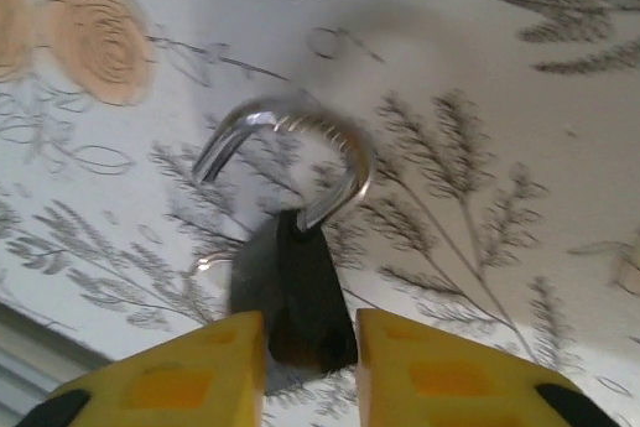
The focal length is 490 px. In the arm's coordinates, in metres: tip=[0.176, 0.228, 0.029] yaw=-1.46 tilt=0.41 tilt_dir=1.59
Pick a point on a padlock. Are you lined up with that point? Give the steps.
Padlock: at (282, 277)
Spot straight below the gripper: (310, 334)
Error right in the image ≈ -0.007 m
Error up in the image ≈ 0.010 m
Image right, in the arm's axes = (cos(yaw), sin(yaw)) = (cos(-1.46), sin(-1.46)) = (0.111, -0.994)
Image up, in the arm's axes = (-sin(yaw), cos(yaw)) = (0.994, 0.111)
Move = error right * image right + error up * image up = -0.007 * (0.111, -0.994) + 0.010 * (0.994, 0.111) = (0.009, 0.008) m
Goal = tip + move = (0.176, 0.228) + (0.009, 0.008) = (0.185, 0.236) m
Distance to move = sqrt(0.009^2 + 0.008^2) = 0.012 m
Lined up (within 0.02 m)? 0.012 < 0.02, so yes
